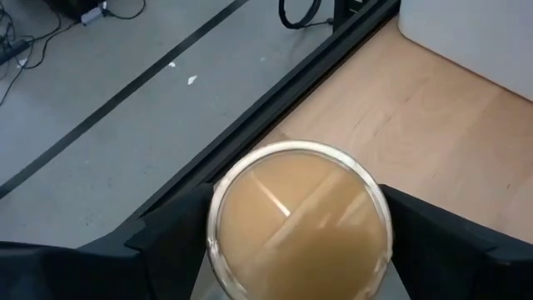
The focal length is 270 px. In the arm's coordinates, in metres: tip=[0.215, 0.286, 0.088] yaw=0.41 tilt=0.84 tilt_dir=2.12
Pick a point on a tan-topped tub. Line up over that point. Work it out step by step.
Tan-topped tub: pixel (301, 218)
Spot straight below the gripper: (293, 199)
Gap right in the image: about 0.003 m
Gap up in the image: about -0.012 m
Image right, in the arm's axes = (cos(yaw), sin(yaw)) = (cos(0.41), sin(0.41)) = (0.917, 0.399)
Image up, in the arm's axes = (-sin(yaw), cos(yaw)) = (-0.399, 0.917)
Move = gap right * image right + gap up * image up = 0.003 * (0.917, 0.399) + (-0.012) * (-0.399, 0.917) = (0.008, -0.010) m
Target = tip + move = (0.215, 0.286) + (0.008, -0.010) = (0.223, 0.276) m
Distance to move = sqrt(0.008^2 + (-0.010)^2) = 0.013 m
Lined up before moving (within 0.02 m)? 0.013 < 0.02, so yes
